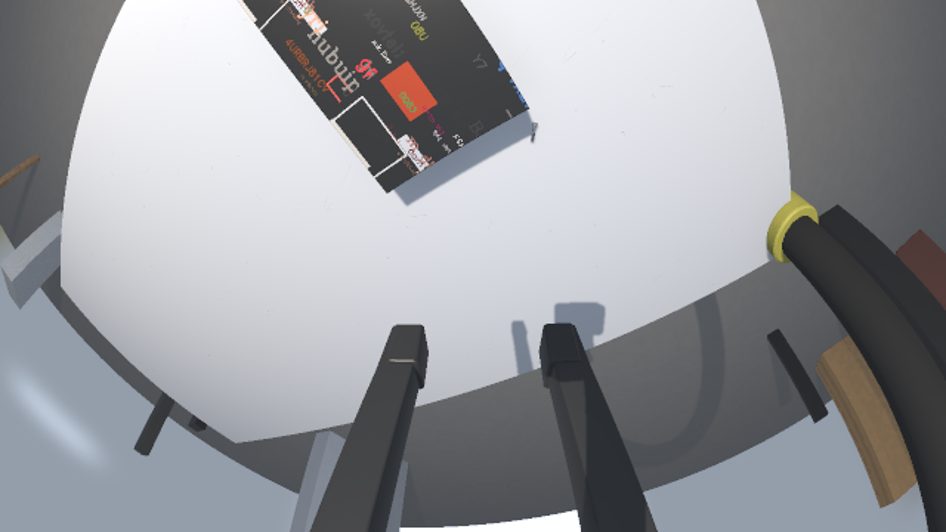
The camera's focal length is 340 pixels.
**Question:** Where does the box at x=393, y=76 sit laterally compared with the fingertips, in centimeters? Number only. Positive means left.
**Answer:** 6.5

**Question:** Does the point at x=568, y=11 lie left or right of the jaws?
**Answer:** right

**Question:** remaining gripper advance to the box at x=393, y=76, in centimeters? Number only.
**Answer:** 18.1

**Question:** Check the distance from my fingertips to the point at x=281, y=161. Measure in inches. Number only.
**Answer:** 11.6

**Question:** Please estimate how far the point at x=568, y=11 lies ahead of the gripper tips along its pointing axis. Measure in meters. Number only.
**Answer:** 0.217

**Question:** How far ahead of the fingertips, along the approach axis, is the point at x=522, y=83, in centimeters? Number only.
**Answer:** 21.6

